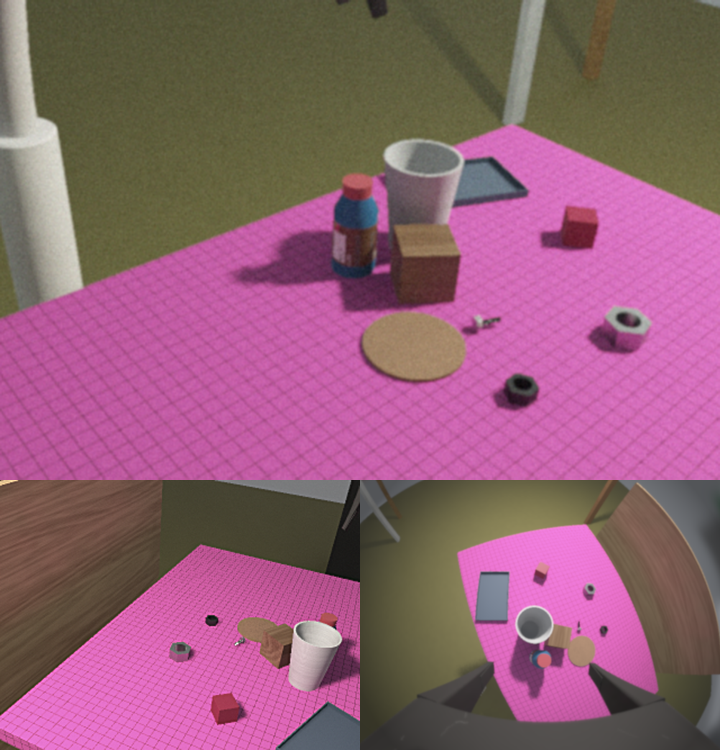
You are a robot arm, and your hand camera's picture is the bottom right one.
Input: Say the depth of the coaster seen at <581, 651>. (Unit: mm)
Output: 419
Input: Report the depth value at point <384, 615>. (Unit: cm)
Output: 99.1
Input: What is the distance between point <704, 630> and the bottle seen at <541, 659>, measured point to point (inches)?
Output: 25.1
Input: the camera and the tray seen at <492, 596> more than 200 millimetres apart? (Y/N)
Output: Y.
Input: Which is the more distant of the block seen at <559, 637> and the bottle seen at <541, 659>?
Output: block
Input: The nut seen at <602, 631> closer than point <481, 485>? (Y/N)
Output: Y.
